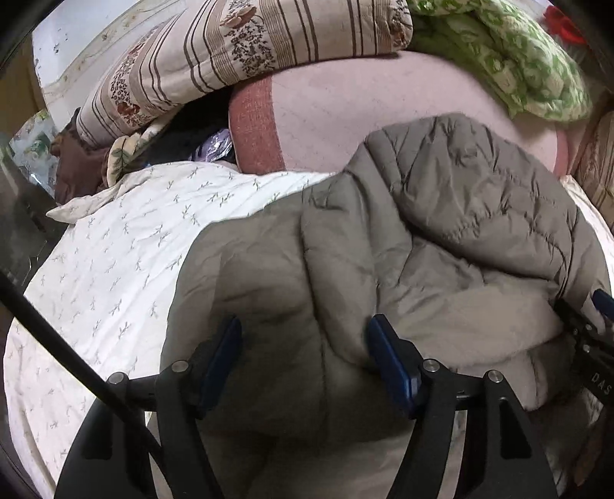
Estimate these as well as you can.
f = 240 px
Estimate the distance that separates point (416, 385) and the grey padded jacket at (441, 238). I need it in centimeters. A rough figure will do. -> 10
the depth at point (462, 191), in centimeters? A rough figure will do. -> 12
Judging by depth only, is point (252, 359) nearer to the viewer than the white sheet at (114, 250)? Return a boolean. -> True
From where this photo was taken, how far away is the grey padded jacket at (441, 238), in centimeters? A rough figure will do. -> 13
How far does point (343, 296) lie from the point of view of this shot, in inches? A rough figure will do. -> 5
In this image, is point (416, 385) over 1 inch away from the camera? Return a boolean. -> True
